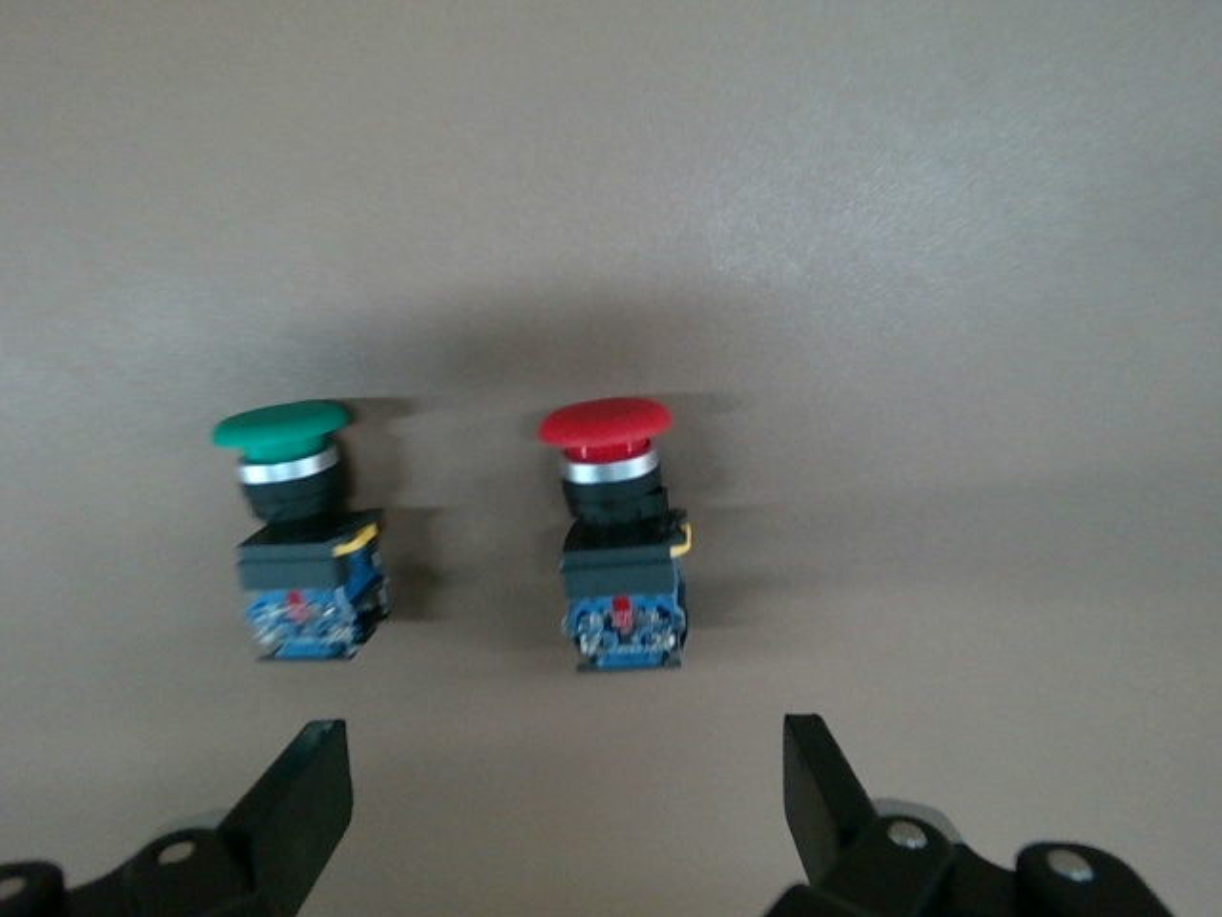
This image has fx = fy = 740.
<question>Roughly how long would you say the red cap is? Answer in a sentence.</question>
<answer>The object referred to as the red cap is roughly 3.7 centimetres long.</answer>
<question>how far apart the green-capped button near (273, 434) and the red cap near (600, 430)
Answer in a sentence.</question>
<answer>The green-capped button near (273, 434) and the red cap near (600, 430) sit about 9.8 centimetres from each other.</answer>
